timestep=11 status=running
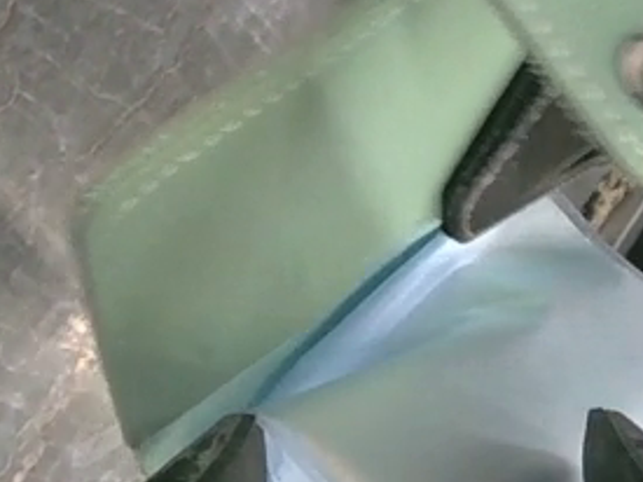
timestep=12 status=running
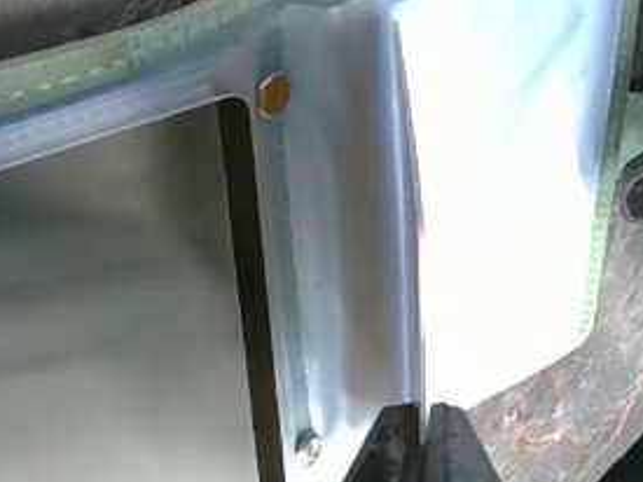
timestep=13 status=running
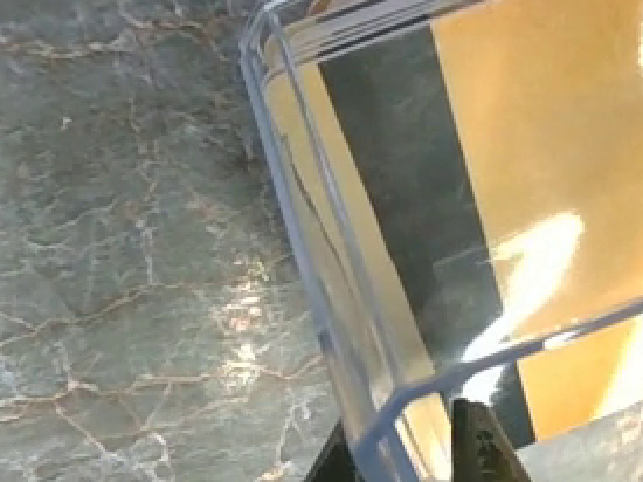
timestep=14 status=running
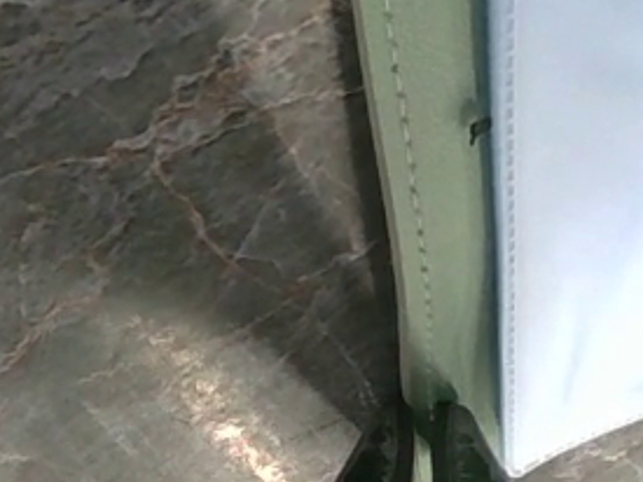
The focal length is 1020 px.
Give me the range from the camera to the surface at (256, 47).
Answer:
From the look of it, the surface at (256, 47) is 104 mm from the camera.
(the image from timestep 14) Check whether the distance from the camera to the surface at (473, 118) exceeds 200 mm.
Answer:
No.
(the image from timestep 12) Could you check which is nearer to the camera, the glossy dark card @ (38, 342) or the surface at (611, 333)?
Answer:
Looking at the glossy dark card @ (38, 342) and the surface at (611, 333), what sits nearer the lens is the glossy dark card @ (38, 342).
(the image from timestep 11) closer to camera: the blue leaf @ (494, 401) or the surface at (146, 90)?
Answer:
The blue leaf @ (494, 401) and the surface at (146, 90) differ in depth, and the closer of them is the blue leaf @ (494, 401).
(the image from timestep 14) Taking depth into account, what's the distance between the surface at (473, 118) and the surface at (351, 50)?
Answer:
Going straight from the surface at (473, 118) to the surface at (351, 50) covers 18 mm.
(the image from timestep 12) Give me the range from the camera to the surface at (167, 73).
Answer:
Seen from the camera, the surface at (167, 73) lies at a depth of 138 mm.
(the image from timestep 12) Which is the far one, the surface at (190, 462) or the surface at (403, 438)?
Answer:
From the camera's viewpoint, the farther of the surface at (190, 462) and the surface at (403, 438) is the surface at (190, 462).
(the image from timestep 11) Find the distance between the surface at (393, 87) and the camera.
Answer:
Seen from the camera, the surface at (393, 87) lies at a depth of 134 mm.
